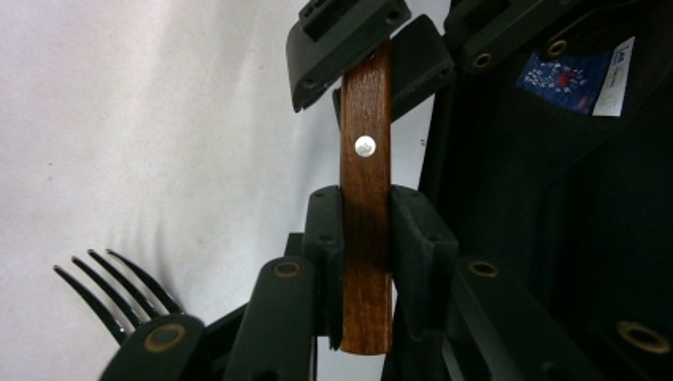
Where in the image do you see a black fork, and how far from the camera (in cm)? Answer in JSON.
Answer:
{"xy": [127, 284], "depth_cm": 12.8}

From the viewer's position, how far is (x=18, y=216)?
121 mm

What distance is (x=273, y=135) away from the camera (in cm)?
14.5

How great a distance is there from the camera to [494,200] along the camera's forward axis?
199mm

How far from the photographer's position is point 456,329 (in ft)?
0.219

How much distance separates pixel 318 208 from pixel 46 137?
0.364 ft

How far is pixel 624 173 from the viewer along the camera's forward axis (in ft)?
0.626

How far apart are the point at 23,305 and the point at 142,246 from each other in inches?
1.65

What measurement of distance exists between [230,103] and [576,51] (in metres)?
0.122

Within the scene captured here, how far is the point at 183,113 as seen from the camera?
136mm

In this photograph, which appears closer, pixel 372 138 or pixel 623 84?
pixel 372 138

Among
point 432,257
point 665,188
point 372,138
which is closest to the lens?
point 432,257

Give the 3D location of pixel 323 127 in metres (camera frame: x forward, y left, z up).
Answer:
(0.151, 0.006, 0.028)

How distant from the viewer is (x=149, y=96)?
133 millimetres

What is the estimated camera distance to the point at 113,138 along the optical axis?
5.09 inches

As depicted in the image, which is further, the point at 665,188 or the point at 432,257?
the point at 665,188

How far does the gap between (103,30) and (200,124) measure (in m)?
0.049

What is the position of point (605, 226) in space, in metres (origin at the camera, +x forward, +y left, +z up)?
(0.194, -0.153, -0.020)

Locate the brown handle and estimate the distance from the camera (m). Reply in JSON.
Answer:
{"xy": [365, 221], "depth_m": 0.089}
